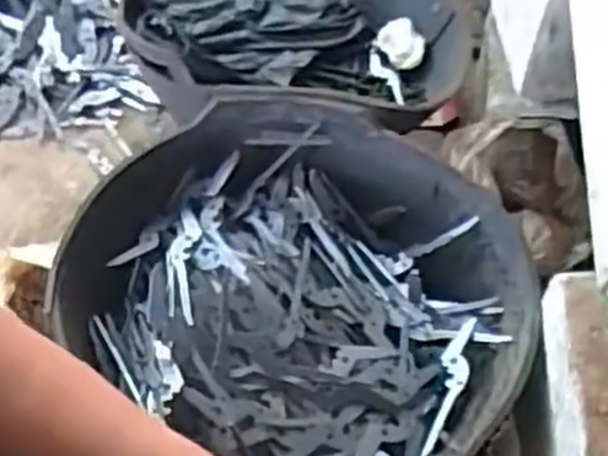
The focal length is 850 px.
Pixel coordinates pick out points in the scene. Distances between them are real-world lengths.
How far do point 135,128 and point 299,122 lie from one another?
0.55m

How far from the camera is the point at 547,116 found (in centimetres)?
112.9

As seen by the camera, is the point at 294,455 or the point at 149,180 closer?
the point at 294,455

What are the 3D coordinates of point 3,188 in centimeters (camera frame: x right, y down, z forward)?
(-45.1, -5.2, 128.7)

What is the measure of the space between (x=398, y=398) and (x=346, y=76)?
0.59 metres

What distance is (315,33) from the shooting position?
1220mm

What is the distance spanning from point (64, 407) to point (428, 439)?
0.42 m

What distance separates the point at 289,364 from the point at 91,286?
0.650ft

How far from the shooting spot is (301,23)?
4.031ft

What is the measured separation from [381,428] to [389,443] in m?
0.01

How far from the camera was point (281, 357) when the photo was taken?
75.8cm

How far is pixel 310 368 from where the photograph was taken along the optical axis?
75.8cm

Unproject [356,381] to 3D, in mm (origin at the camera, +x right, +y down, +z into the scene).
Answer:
(48, 141, 754)

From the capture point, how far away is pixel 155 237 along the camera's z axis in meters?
0.84

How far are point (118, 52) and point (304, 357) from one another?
2.624ft

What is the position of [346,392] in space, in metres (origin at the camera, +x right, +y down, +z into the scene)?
(0.039, 0.150, 0.749)

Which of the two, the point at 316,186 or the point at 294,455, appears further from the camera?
the point at 316,186

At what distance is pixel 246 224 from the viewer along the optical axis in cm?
86.1

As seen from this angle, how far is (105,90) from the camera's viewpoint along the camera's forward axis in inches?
54.53

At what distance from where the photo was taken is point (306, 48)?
3.975ft
